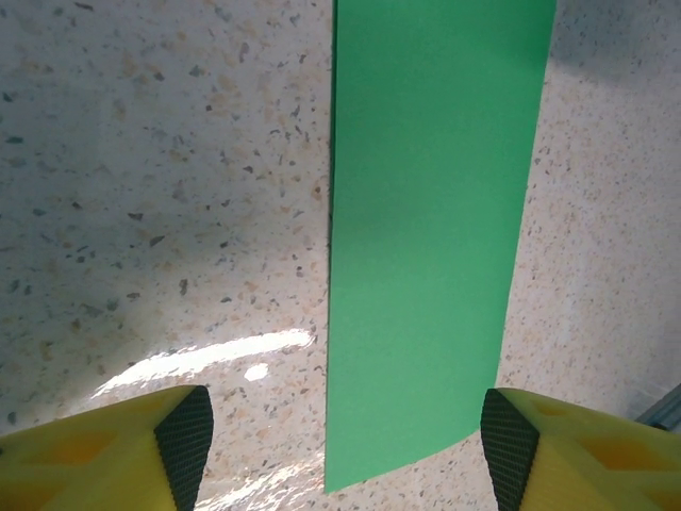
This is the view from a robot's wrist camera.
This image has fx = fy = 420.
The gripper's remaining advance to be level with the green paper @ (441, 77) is 4 inches.
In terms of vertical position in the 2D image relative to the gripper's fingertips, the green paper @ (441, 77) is further up.
